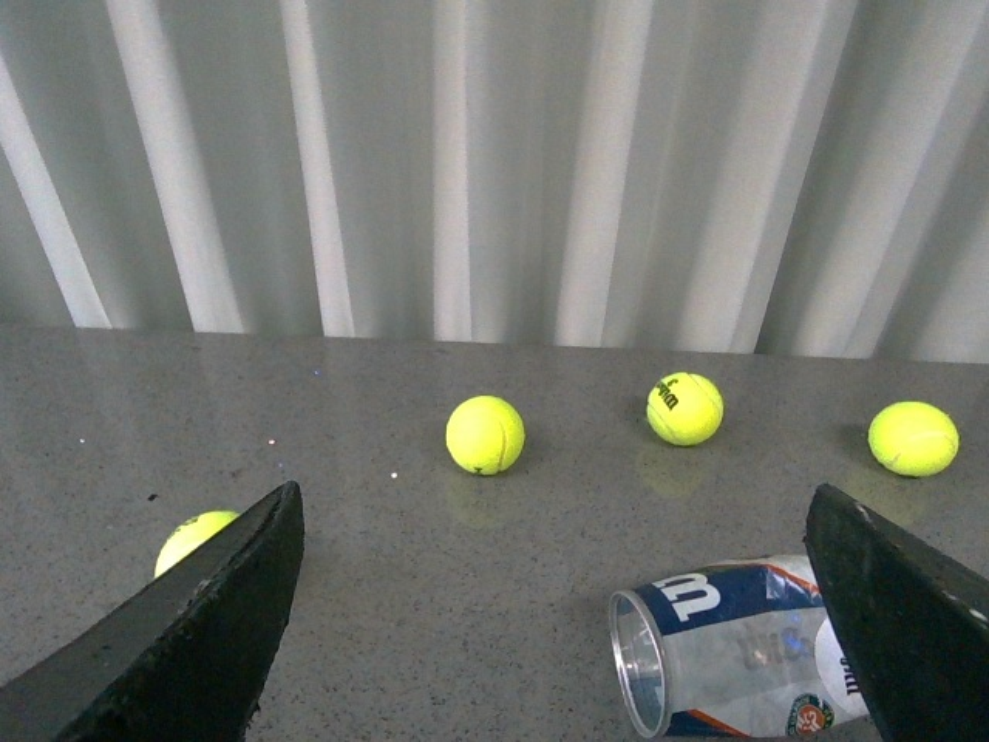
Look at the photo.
Am I, at my fingertips, closer than 600 millimeters to the can?
Answer: yes
